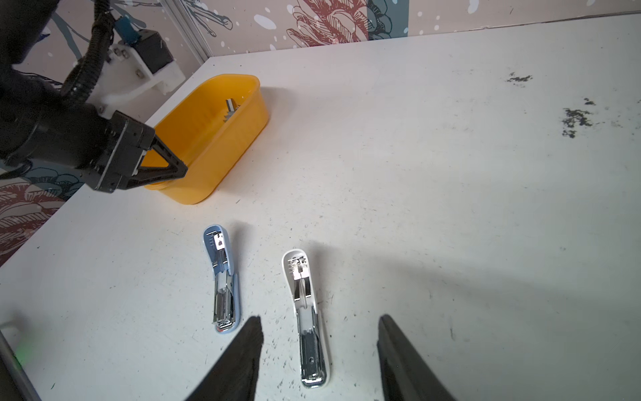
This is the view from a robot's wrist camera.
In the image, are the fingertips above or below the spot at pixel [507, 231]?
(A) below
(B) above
(A) below
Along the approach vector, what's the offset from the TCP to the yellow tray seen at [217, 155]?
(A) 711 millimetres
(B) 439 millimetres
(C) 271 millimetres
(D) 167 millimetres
(C) 271 millimetres
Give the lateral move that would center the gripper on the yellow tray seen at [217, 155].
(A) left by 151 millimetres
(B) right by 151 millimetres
(A) left by 151 millimetres
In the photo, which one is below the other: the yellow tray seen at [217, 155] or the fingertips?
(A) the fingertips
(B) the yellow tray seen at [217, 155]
(A) the fingertips
